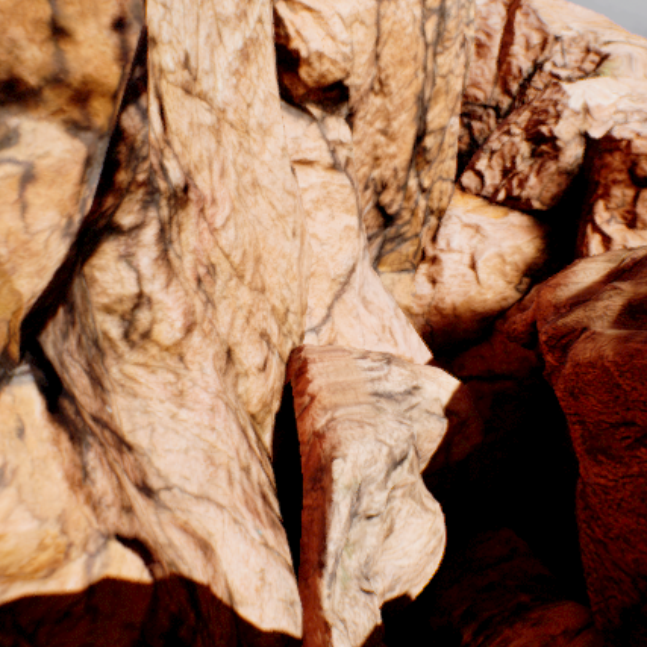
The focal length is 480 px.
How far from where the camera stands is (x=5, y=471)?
658 centimetres

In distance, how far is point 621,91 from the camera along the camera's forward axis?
32.4 metres

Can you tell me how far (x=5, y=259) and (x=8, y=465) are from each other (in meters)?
2.63

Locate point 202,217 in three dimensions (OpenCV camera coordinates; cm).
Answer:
(-295, -265, 1188)

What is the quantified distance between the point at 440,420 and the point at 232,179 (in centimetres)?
995

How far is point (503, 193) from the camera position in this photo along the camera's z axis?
108 feet

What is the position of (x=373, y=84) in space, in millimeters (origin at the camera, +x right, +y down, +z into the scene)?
(2349, -11165, 21454)

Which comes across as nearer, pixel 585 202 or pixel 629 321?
pixel 629 321

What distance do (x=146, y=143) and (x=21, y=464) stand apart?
5589 mm

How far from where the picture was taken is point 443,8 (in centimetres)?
2256

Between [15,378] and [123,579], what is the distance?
3.23 meters

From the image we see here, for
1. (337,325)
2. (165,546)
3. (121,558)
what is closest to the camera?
(121,558)

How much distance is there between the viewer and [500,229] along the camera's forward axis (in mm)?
31882

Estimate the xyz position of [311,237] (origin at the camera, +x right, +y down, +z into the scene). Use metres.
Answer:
(-0.46, -3.61, 19.67)

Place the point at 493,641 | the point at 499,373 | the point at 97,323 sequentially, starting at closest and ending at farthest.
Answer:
the point at 97,323 < the point at 493,641 < the point at 499,373

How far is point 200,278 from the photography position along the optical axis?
39.3 feet

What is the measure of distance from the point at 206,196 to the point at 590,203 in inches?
1014

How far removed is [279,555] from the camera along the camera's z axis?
37.0ft

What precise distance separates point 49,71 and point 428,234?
93.0ft

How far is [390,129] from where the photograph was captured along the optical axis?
24168 millimetres

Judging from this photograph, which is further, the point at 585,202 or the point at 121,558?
the point at 585,202

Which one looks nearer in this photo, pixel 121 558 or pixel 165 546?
pixel 121 558

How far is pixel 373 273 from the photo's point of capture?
889 inches
